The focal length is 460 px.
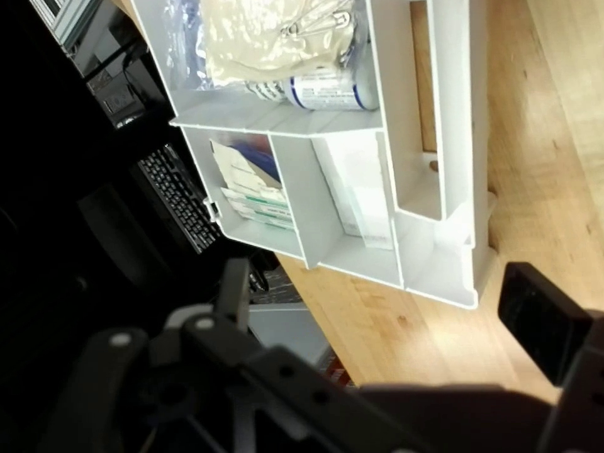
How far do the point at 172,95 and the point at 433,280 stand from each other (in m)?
0.206

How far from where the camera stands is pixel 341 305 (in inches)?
16.21

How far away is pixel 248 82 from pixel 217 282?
0.670 m

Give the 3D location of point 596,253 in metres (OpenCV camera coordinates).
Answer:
(0.151, 0.014, 0.241)

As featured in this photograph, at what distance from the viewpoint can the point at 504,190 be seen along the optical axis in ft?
0.819

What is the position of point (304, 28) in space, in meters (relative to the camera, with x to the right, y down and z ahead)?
(0.001, -0.094, 0.220)

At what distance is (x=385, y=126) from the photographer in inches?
8.64

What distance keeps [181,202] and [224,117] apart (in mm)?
615

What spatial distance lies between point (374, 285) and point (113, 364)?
287mm

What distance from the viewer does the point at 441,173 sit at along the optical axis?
0.217m

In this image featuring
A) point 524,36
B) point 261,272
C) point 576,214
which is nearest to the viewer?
point 524,36

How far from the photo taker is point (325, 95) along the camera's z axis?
23.6cm

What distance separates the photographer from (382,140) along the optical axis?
0.744 ft

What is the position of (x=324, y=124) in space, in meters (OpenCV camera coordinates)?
(0.011, -0.053, 0.240)

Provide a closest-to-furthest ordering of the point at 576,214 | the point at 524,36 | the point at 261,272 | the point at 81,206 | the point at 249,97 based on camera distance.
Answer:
the point at 524,36 → the point at 576,214 → the point at 249,97 → the point at 81,206 → the point at 261,272

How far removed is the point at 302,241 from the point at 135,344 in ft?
0.648

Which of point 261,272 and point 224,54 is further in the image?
point 261,272

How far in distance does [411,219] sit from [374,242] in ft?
0.186

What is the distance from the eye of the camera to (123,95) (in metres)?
0.949

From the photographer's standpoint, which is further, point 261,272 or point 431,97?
point 261,272

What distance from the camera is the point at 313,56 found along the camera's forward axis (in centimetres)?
22.3

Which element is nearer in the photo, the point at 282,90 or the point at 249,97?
the point at 282,90

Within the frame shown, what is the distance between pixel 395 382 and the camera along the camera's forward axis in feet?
1.425
